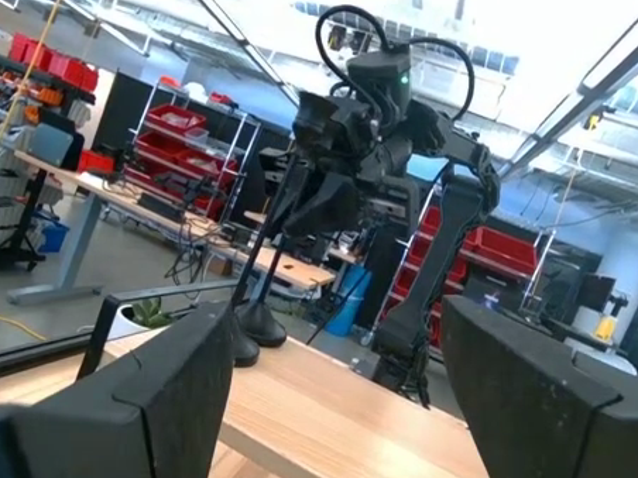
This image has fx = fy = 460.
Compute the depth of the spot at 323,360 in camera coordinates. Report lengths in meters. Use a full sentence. The estimated depth of the spot at 323,360 from the camera is 0.42 m.
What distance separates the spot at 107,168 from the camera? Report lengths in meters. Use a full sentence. The picture puts the spot at 107,168 at a depth of 2.68 m.
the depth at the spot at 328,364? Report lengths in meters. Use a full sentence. From where the picture was taken, the spot at 328,364 is about 0.42 m away.
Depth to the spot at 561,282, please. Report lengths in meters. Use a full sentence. The z-distance from the camera to the spot at 561,282 is 4.23 m.
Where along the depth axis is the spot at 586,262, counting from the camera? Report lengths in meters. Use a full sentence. The distance from the camera to the spot at 586,262 is 4.19 m.
